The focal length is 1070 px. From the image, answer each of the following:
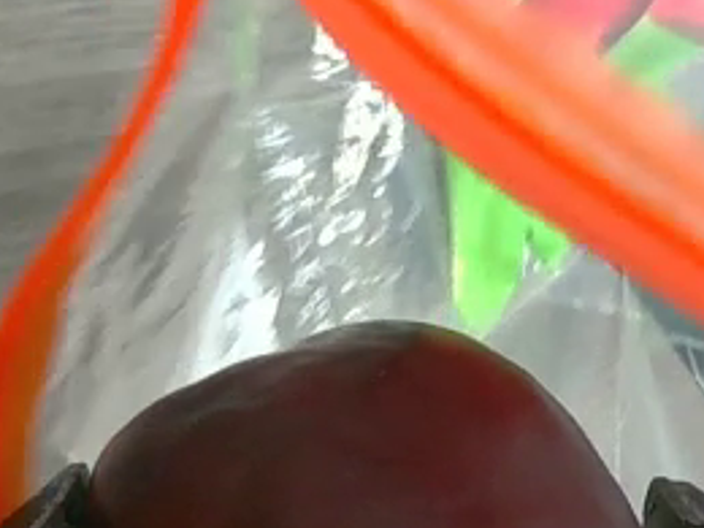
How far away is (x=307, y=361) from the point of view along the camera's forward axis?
127mm

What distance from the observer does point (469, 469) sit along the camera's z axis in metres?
0.110

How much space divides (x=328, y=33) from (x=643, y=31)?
14.6cm

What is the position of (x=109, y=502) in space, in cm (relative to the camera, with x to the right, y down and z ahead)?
(-2.8, 2.8, 12.4)

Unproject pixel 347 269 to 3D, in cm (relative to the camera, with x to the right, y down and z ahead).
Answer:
(-0.1, 0.2, 25.2)

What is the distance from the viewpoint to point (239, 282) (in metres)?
0.232

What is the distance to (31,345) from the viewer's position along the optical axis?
0.200 m

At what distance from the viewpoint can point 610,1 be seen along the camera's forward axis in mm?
305

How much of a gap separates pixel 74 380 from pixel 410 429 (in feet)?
0.369

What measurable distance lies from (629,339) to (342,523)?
0.216 m

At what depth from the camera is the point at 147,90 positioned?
205 mm

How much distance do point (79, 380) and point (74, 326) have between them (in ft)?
0.038

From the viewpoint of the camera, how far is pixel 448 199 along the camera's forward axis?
0.262 meters

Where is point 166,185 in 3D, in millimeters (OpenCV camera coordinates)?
(-36, -15, 214)

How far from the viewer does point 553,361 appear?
11.67 inches

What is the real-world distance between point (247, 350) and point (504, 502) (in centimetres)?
13.4

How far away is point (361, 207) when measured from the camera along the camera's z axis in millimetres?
249
